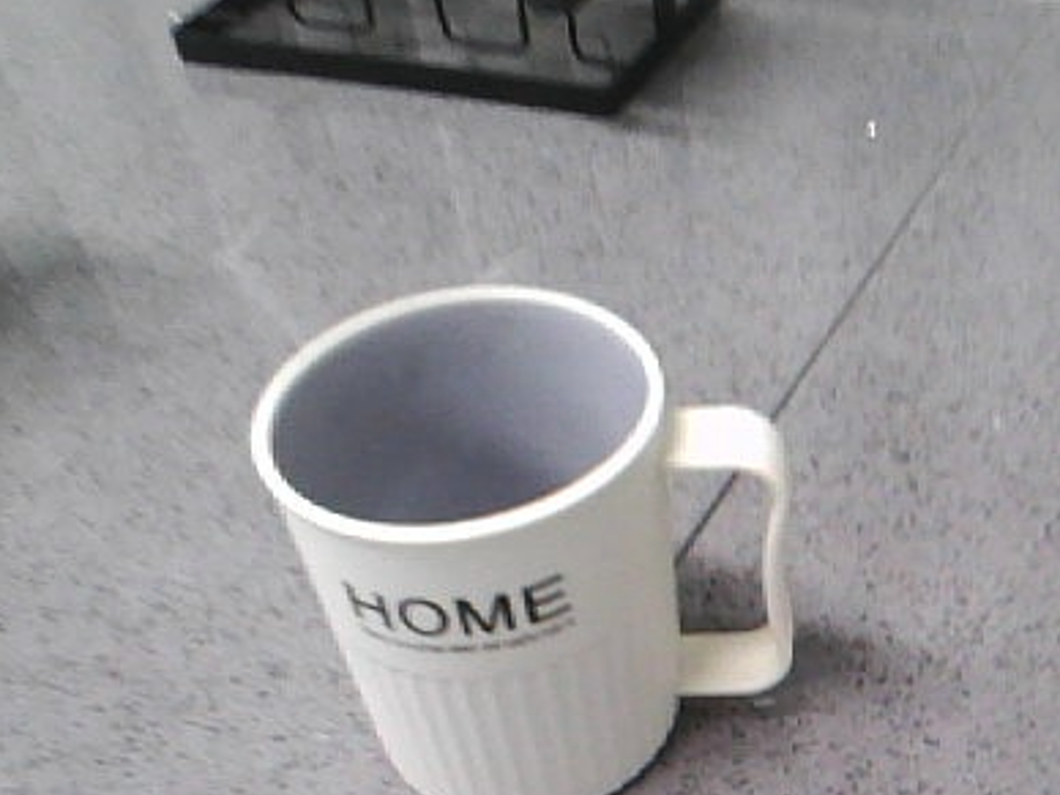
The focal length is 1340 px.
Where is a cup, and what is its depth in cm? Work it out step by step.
Pixel: (465, 449)
Endpoints: (444, 290), (654, 753)
Span in pixels = √((654 - 444)² + (753 - 290)²) = 508 px
True span ≈ 11.5 cm
Distance from the camera = focal length × true span / span in pixels = 1340 × 11.5 / 508 = 30.3 cm
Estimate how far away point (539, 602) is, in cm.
25.9
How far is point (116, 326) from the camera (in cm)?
47.0
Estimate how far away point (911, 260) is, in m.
0.470
